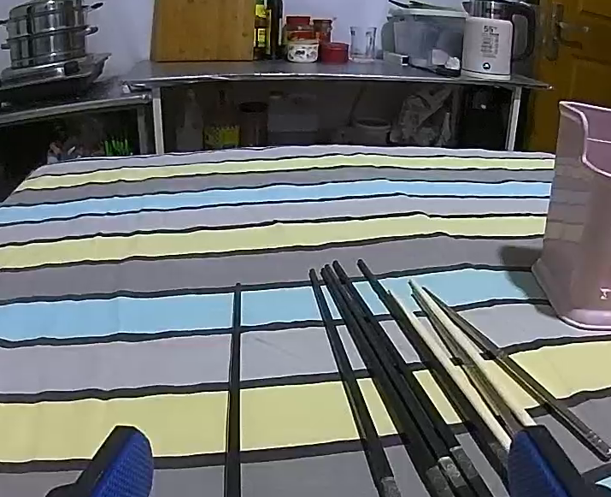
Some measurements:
<question>What is the distance between the camera and pixel (x=437, y=275)?</question>
<answer>It's about 0.385 m away.</answer>
<question>How far into the scene is pixel (x=27, y=346), counting from the camera?</question>
<answer>About 0.301 m.</answer>
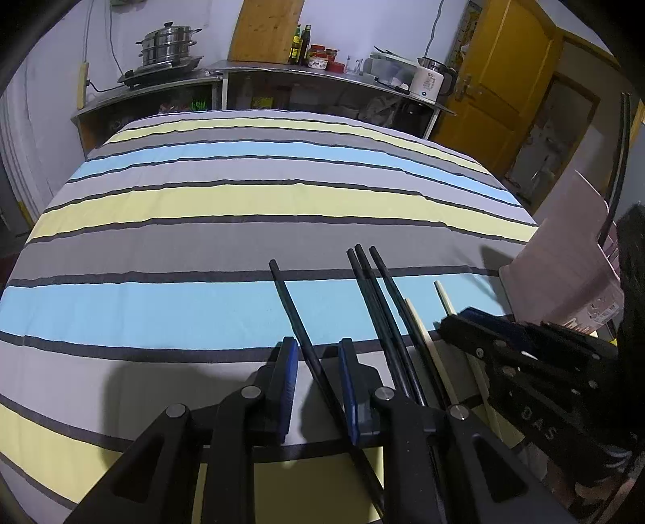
<question>What is the distance between the camera and pixel (x=375, y=236)?</question>
<answer>It's about 0.190 m away.</answer>
<question>How far into the scene is pixel (x=492, y=207), counting from the camera?</question>
<answer>About 0.301 m.</answer>
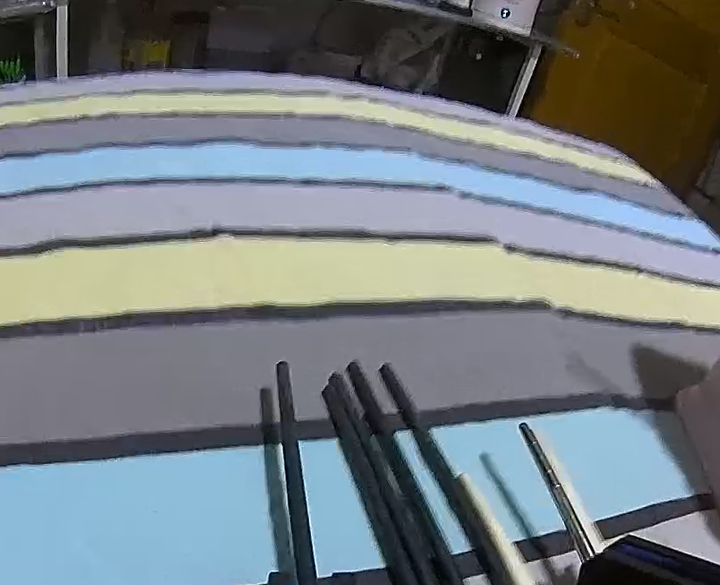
<question>What is the distance between the camera and pixel (x=383, y=533)?</question>
<answer>It's about 0.140 m away.</answer>
<question>How far into the scene is pixel (x=364, y=328), counting from the camera?</question>
<answer>About 0.203 m.</answer>
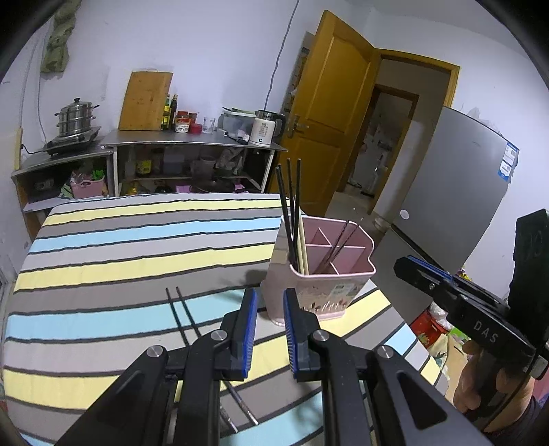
<question>What is the distance between the camera and pixel (x=215, y=96)?</question>
<answer>It's about 1.277 m away.</answer>
<question>How far into the scene is pixel (x=336, y=200), counting from the camera?</question>
<answer>About 2.980 m.</answer>
